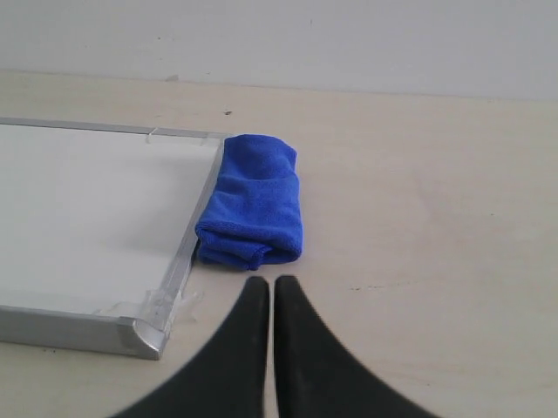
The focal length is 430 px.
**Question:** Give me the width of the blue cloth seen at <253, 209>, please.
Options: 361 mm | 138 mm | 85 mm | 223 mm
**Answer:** 85 mm

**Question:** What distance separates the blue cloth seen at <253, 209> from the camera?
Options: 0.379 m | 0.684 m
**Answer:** 0.379 m

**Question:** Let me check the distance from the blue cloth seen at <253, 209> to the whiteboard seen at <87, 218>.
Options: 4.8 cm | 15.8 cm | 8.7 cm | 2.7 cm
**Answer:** 15.8 cm

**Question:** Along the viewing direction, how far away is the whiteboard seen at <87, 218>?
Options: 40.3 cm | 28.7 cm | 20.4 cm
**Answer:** 40.3 cm

